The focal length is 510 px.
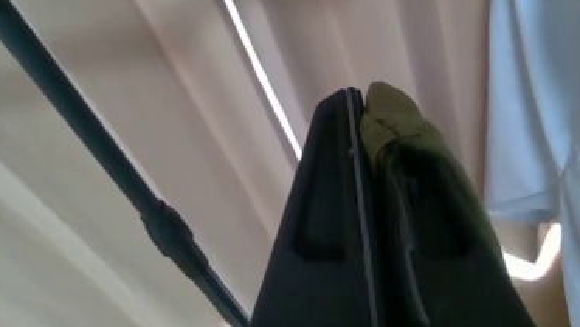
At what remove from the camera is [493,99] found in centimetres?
66.3

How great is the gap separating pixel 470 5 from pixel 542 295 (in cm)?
77.0

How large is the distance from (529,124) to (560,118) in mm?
91

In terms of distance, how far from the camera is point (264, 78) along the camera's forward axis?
24.45 inches

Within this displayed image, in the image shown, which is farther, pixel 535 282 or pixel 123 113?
pixel 535 282

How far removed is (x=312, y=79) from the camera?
637mm

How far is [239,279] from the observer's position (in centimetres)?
95.2

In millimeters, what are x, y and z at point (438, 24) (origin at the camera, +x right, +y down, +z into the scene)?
(180, -171, 596)

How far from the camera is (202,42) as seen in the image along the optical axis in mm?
577

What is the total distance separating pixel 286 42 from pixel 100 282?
575 millimetres

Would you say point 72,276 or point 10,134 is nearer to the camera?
point 10,134

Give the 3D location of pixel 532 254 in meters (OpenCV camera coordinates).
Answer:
(0.508, 0.190, 1.040)

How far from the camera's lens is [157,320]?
105.2cm

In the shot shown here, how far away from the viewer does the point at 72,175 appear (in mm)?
709

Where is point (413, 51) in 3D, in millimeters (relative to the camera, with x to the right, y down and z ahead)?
(155, -141, 620)

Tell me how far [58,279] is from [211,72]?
508 mm

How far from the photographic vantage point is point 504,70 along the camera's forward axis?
0.616 metres

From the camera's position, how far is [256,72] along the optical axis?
612mm

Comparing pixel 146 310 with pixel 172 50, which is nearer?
pixel 172 50

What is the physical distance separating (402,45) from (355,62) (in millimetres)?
61

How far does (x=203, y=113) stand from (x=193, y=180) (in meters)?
0.133
